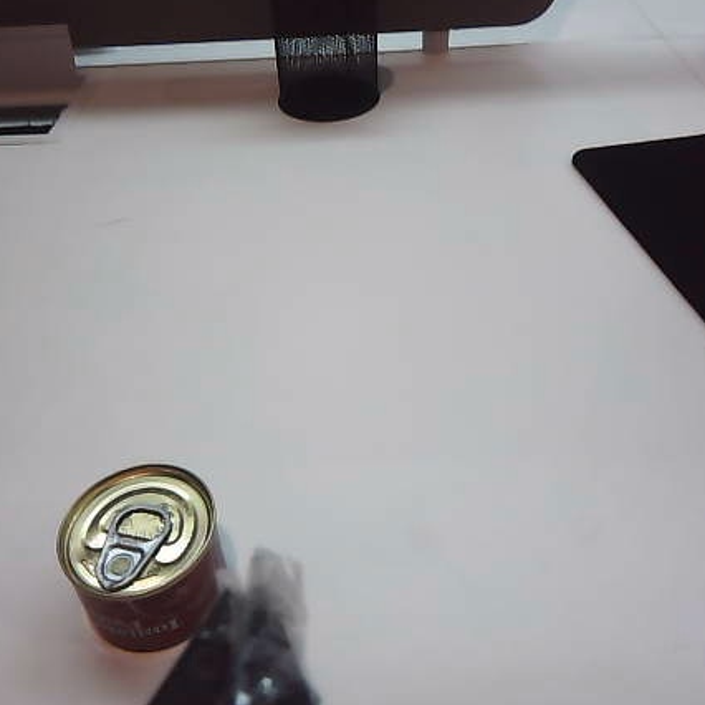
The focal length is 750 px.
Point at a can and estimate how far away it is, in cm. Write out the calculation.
Pixel: (138, 553)
Opposite edges: (114, 475), (180, 641)
Apparent span = sqrt((180 - 114)**2 + (641 - 475)**2) = 179 px
True span ~ 6.3 cm
Depth = focal length * true span / apparent span = 750 * 6.3 / 179 = 26.4 cm
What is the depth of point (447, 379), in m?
0.36
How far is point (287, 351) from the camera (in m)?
0.39
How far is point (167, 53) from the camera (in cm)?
73.4
